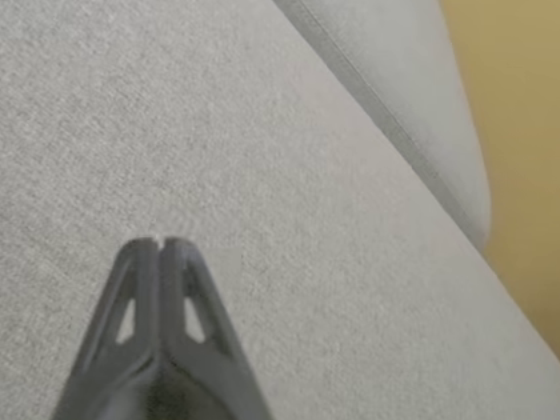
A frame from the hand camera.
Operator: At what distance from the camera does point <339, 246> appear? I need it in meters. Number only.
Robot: 0.322
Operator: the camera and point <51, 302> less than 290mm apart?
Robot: Yes.
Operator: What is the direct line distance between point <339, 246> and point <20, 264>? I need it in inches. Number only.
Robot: 7.3
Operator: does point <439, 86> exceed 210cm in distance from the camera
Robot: No.
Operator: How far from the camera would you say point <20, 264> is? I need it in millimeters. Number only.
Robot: 165
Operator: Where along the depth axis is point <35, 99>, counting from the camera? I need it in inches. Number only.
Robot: 7.5
